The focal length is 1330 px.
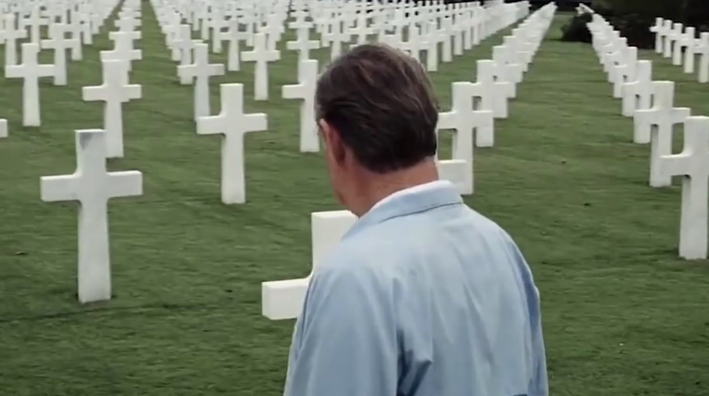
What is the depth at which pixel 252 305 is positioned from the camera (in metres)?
5.59

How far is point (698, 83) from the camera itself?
17195 mm

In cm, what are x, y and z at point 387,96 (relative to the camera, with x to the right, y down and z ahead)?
(5, -15, 194)

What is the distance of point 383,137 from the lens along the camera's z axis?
194 centimetres

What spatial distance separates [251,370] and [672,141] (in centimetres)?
702

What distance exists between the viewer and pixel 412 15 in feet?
77.2

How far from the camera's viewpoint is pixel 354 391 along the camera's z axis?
6.15 ft

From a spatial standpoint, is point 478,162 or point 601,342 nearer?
point 601,342

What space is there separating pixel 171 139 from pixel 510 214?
12.6 feet

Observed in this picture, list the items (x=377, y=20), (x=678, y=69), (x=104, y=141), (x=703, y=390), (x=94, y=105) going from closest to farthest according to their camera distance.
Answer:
(x=703, y=390)
(x=104, y=141)
(x=94, y=105)
(x=678, y=69)
(x=377, y=20)

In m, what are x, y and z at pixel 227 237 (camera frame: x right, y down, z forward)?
(-0.66, 0.21, 6.94)

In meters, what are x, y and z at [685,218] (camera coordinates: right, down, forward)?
(1.63, 0.10, 6.63)

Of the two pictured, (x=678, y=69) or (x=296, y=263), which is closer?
(x=296, y=263)

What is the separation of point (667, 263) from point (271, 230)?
207 cm

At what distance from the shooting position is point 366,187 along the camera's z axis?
200cm

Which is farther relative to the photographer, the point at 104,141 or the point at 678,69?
the point at 678,69

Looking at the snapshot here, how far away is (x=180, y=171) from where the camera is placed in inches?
360

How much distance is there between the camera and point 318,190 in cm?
843

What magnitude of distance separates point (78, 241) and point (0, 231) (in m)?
1.35

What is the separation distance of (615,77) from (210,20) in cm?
1158

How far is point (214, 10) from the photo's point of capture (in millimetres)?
24999

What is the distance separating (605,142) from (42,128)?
15.5 feet

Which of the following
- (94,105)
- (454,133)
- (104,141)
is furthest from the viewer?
(94,105)
